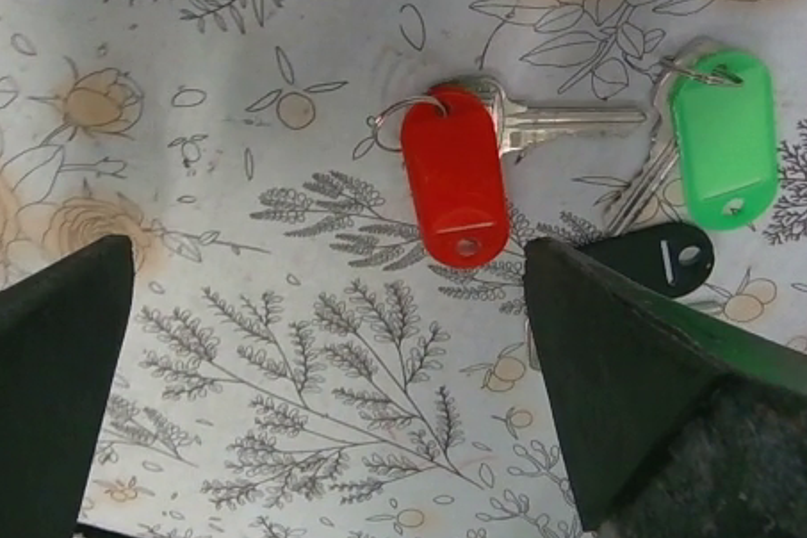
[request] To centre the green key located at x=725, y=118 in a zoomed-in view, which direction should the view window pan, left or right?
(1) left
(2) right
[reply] 2
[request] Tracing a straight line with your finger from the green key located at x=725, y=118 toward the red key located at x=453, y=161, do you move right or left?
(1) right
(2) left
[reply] 2
